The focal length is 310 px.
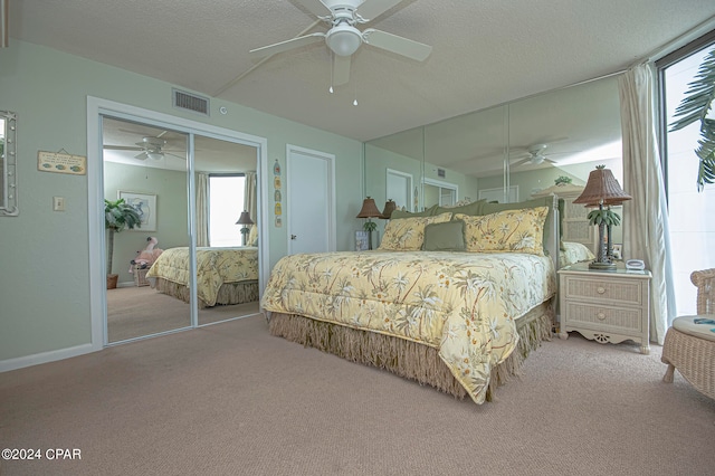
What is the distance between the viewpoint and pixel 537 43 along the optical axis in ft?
8.14

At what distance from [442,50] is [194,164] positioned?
8.68ft

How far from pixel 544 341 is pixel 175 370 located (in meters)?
2.88

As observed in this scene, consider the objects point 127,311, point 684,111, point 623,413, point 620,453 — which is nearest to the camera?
point 620,453

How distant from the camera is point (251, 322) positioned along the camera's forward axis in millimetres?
3439

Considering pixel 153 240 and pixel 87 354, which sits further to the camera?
pixel 153 240

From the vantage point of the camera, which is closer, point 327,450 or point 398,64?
point 327,450

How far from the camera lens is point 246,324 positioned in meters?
3.35

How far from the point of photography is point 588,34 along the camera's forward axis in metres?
2.37

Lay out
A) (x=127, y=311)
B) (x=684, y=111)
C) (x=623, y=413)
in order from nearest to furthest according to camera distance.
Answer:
(x=623, y=413) → (x=684, y=111) → (x=127, y=311)

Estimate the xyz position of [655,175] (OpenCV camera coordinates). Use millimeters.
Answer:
(2487, -518, 2604)

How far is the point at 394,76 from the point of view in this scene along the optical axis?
3.00 m

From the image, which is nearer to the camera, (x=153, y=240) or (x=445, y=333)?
(x=445, y=333)

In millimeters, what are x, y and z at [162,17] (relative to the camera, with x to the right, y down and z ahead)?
(-1352, -1531, 2162)

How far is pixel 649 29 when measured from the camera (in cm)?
231

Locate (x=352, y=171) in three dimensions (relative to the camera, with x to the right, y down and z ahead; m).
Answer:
(-0.08, -1.07, 5.03)

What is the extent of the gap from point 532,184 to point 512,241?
3.27 feet

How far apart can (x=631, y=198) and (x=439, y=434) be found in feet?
8.33

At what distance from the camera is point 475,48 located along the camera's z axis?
2555mm

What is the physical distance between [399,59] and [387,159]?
2.26 m

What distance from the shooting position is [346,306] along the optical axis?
223cm

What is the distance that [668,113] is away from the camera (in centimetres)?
264

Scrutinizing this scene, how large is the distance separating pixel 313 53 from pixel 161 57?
4.25 ft
